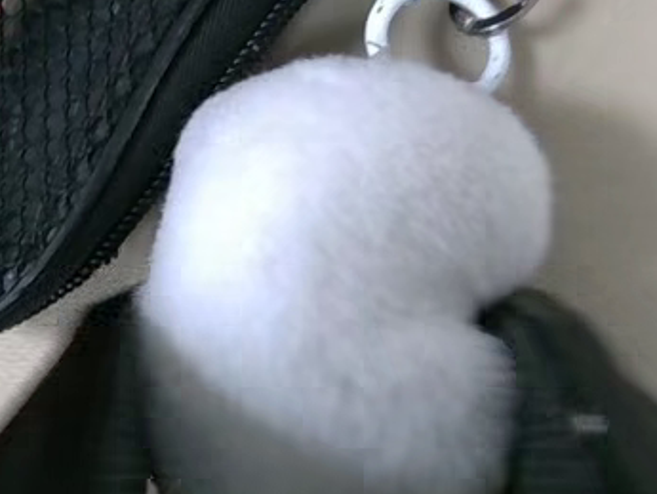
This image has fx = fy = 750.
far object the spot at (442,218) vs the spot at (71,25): the spot at (71,25)
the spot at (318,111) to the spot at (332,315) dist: 0.021 m
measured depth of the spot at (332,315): 0.075 m
